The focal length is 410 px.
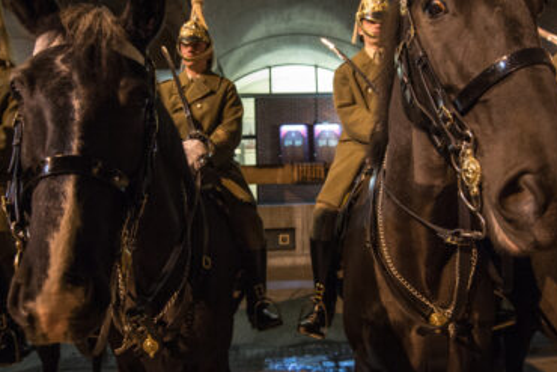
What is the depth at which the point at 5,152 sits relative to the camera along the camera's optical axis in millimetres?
2863

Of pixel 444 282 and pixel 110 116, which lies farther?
pixel 444 282

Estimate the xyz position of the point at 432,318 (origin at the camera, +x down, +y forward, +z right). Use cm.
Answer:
(59, 182, 70)

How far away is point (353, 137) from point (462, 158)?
2068mm

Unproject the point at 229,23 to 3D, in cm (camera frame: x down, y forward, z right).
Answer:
(-492, 1208, -145)

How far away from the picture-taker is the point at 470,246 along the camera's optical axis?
5.84 ft

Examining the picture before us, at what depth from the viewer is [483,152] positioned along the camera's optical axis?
1.12m

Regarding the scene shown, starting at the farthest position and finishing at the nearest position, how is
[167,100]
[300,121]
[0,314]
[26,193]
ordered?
[300,121], [167,100], [0,314], [26,193]

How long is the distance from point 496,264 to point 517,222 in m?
1.32

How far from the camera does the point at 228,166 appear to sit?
3.36 m

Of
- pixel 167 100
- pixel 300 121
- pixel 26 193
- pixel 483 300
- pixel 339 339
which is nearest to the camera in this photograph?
pixel 26 193

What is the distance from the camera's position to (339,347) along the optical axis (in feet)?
17.0

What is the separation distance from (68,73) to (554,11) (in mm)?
11388

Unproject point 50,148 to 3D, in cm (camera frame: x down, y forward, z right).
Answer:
(-11, 120, -65)

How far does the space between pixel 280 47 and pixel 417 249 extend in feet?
48.9

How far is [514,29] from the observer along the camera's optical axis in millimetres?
1115

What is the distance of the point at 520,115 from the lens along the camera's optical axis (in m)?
1.03

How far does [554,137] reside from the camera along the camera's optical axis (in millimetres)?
981

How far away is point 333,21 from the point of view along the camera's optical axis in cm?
1313

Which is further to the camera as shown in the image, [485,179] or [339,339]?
[339,339]

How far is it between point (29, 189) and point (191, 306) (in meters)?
1.18

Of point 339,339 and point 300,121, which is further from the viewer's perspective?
point 300,121

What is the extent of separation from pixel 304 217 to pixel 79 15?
7.55 m
